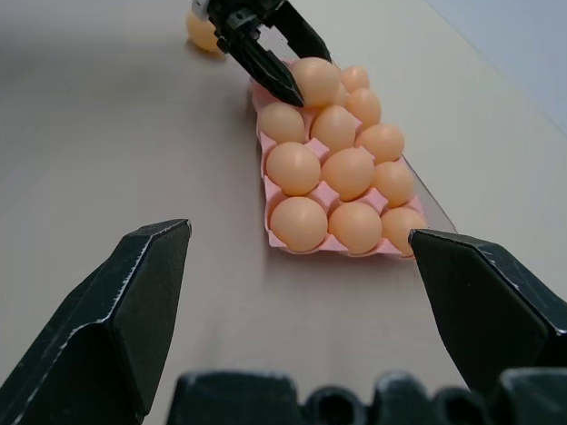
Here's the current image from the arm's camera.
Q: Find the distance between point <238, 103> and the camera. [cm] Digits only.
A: 35.8
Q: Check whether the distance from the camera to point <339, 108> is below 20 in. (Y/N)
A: Y
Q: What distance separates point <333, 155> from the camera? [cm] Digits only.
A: 29.9
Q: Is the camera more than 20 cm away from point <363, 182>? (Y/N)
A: Y
